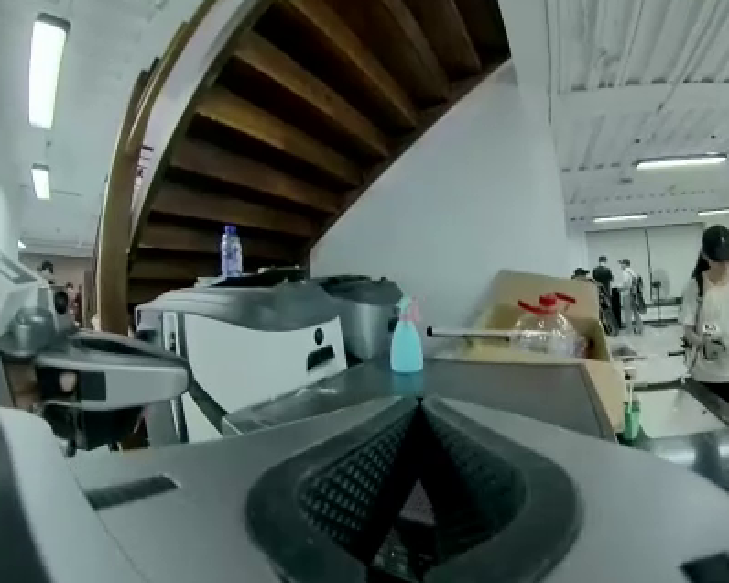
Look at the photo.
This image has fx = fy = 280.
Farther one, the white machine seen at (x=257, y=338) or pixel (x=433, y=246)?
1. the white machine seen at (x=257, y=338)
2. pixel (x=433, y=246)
2

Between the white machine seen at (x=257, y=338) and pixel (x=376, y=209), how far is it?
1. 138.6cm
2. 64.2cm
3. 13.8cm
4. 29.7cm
1

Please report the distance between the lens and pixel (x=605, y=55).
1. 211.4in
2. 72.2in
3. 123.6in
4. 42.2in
4

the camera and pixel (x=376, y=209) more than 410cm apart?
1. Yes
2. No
2

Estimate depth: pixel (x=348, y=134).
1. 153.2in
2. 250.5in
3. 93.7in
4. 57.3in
4

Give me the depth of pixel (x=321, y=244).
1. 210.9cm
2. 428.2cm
1

